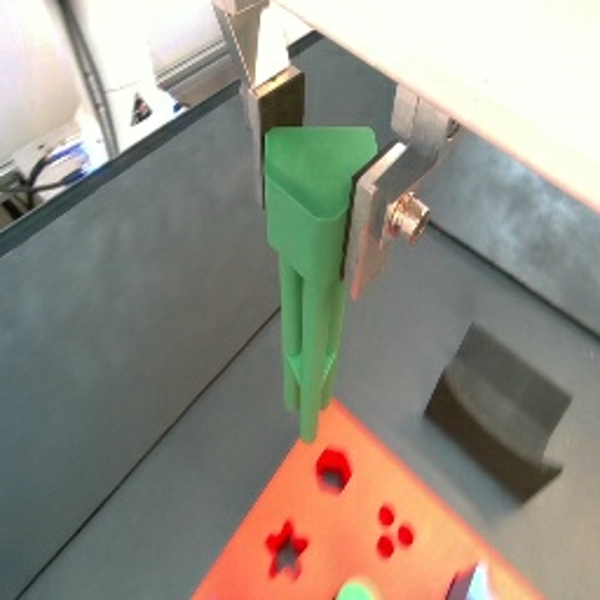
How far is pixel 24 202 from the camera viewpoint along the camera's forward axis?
0.627 m

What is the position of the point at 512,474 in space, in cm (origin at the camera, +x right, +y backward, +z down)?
(22.5, -37.3, 13.3)

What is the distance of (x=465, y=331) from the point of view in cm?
49.3

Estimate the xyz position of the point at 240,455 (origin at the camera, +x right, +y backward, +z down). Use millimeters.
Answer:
(-60, -415, 130)

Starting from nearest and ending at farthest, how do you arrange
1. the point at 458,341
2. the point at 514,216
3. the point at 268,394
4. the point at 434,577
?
the point at 434,577 → the point at 268,394 → the point at 458,341 → the point at 514,216

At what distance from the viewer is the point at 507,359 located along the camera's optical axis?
0.436 metres

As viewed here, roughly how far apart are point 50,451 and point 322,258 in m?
0.358

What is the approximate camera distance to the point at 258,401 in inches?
17.57

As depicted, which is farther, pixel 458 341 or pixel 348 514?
pixel 458 341

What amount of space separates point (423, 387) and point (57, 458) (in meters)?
0.407

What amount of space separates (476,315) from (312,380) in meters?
0.402

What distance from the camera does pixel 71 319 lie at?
1.216 ft

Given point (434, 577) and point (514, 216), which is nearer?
point (434, 577)

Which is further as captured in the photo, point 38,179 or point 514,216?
point 38,179

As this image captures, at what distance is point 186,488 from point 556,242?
534mm

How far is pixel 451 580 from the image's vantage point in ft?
1.020

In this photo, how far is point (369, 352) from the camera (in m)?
0.478

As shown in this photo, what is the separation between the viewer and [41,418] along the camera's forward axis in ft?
1.160

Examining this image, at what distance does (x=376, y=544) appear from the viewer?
0.325 m

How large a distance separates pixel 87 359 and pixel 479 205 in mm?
542

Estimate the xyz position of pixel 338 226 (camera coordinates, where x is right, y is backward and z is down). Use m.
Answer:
(0.016, -0.126, -0.020)

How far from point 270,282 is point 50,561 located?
33.1 cm

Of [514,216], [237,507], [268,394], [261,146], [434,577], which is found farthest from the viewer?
[514,216]
